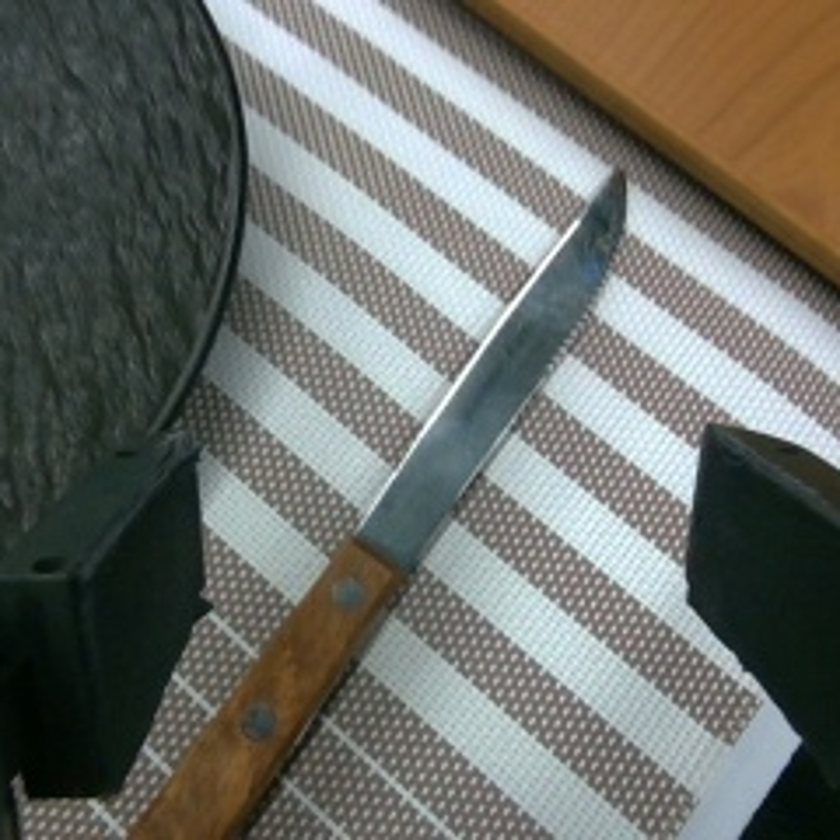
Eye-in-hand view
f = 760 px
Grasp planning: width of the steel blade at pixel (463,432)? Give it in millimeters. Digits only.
15
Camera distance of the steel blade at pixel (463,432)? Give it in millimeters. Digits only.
165
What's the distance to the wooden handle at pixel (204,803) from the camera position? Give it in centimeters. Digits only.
14.1
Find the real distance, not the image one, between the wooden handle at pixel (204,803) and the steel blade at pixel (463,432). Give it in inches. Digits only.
3.5
